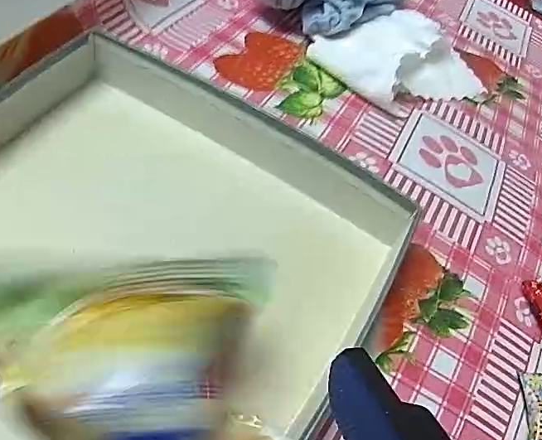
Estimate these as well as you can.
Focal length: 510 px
**Question:** Along the viewing direction, how far away is the point at 3,109 (inches)? Digits only.
**Answer:** 9.2

**Question:** How far does the point at 529,316 lie from the point of view of this shot (inches)? Digits only.
**Answer:** 10.4

**Question:** Tell me whether the point at 302,39 is closer to the camera than the point at 461,348. (Y/N)
**Answer:** N.

**Question:** Let me know the depth of the point at 111,48. Answer in inches. Digits only.
**Answer:** 10.7

**Question:** How far from the camera would you say the point at 309,91 is (inches)? Digits only.
**Answer:** 13.0

**Question:** Is the point at 186,34 more than 9 inches from where the picture was taken? (Y/N)
**Answer:** Y.

**Question:** how far the point at 186,34 from the point at 461,348
Answer in inches. Digits only.
**Answer:** 10.6

